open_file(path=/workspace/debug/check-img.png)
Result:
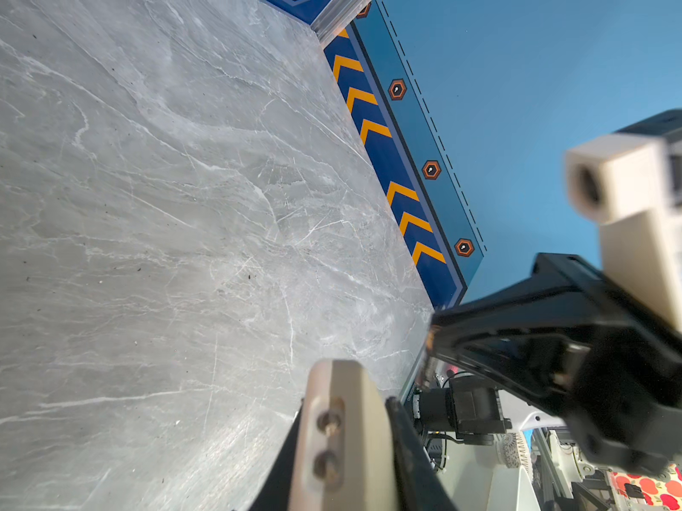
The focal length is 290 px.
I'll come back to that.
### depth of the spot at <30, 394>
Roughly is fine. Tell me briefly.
Looks like 190 millimetres.

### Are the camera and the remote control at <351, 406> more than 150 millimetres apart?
No

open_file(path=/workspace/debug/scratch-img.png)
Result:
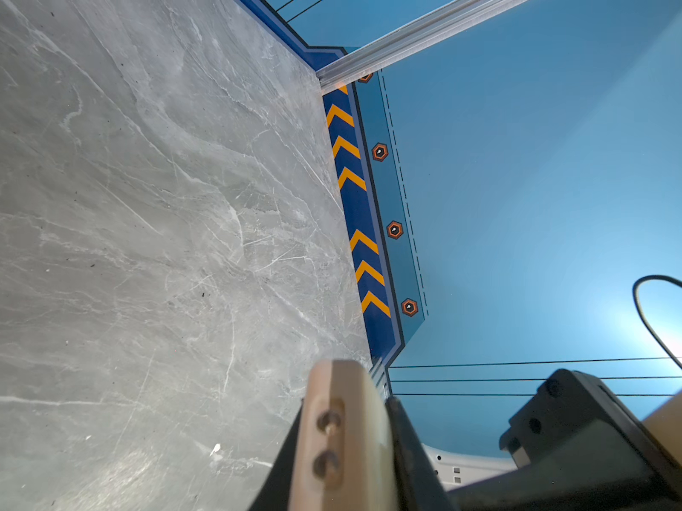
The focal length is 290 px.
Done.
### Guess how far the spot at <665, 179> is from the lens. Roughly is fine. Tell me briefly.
Around 529 millimetres.

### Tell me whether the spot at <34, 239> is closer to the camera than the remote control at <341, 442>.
No

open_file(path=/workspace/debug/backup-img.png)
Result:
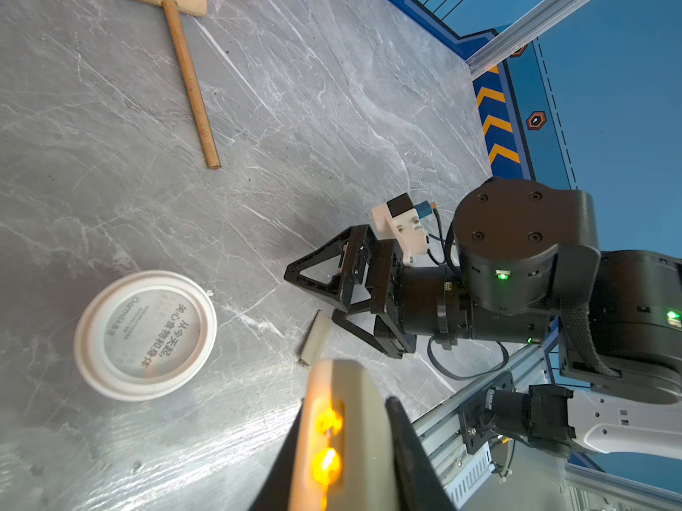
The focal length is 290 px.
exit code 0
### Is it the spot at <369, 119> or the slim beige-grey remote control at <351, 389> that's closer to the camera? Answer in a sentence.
The slim beige-grey remote control at <351, 389> is closer.

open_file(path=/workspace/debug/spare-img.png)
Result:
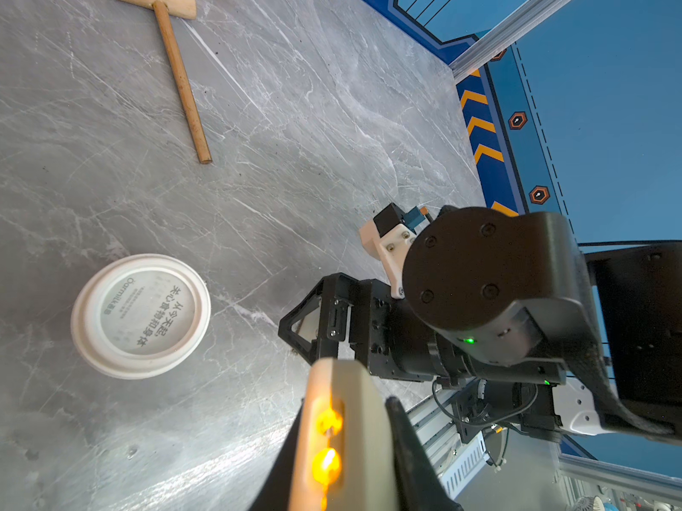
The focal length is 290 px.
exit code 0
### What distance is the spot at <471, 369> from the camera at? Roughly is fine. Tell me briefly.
About 186 millimetres from the camera.

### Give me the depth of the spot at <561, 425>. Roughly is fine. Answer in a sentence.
It's 392 millimetres away.

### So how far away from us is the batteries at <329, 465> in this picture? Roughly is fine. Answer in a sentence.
The batteries at <329, 465> sit about 57 millimetres away.

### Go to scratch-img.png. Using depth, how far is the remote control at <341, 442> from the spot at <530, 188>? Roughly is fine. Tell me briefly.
Looks like 726 millimetres.

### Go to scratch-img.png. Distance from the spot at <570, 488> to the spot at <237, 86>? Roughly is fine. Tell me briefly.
Looks like 527 millimetres.

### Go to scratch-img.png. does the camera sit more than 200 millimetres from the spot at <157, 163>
Yes

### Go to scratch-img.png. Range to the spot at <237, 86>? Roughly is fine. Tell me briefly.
443 millimetres from the camera.

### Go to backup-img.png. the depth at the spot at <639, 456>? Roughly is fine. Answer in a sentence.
I'd say 601 millimetres.

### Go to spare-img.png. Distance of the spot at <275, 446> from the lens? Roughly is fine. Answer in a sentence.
Its depth is about 286 millimetres.

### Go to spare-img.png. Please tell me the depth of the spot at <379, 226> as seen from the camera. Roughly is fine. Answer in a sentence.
That's 275 millimetres.

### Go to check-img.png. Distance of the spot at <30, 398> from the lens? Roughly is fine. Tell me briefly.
Approximately 189 millimetres.

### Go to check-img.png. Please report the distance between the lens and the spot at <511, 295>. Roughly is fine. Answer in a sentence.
That's 162 millimetres.

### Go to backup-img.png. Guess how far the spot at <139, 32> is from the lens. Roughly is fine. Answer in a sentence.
It's about 272 millimetres away.

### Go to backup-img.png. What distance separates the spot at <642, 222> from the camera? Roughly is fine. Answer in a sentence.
The spot at <642, 222> sits about 574 millimetres away.

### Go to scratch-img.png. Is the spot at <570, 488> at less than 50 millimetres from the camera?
No

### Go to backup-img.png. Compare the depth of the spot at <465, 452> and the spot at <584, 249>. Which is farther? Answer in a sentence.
The spot at <465, 452> lies farther out.

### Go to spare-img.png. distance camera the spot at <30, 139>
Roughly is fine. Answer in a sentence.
It's roughly 222 millimetres from the lens.

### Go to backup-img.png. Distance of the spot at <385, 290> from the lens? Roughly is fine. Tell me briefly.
About 222 millimetres from the camera.

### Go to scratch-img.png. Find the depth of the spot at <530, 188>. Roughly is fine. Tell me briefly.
623 millimetres.

